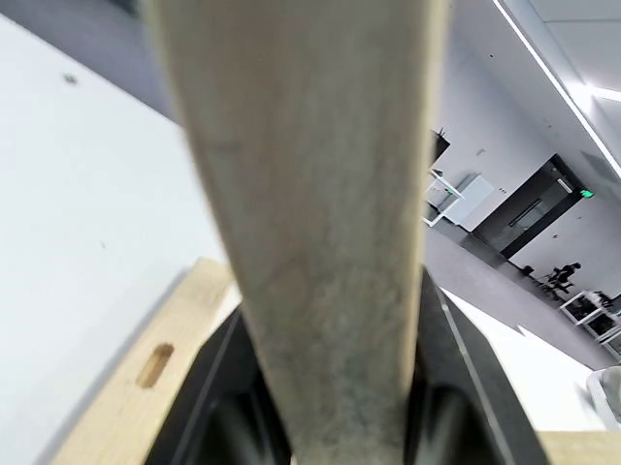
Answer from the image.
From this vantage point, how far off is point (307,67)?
37mm

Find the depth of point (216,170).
43mm

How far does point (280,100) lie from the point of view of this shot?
39mm

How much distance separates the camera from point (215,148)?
41mm

